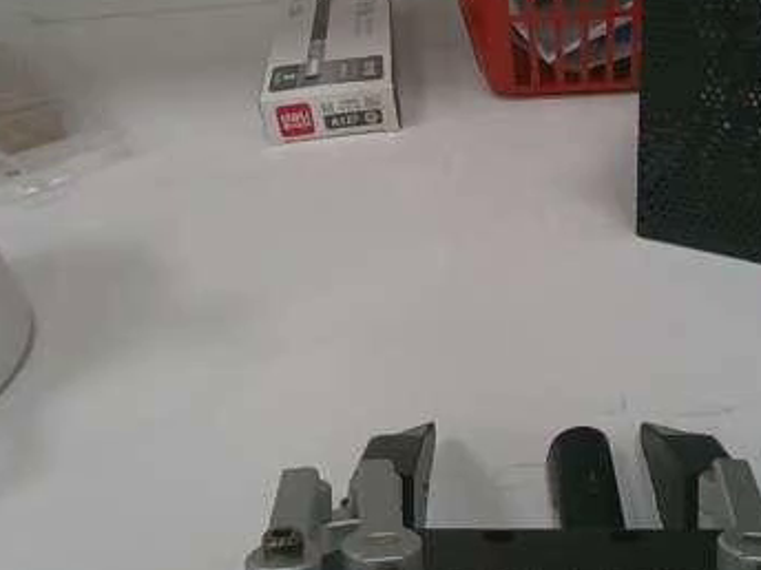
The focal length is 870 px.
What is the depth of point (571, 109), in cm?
38.1
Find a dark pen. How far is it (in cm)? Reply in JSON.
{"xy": [576, 478], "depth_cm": 20.2}
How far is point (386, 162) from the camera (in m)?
0.357
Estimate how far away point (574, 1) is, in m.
0.357
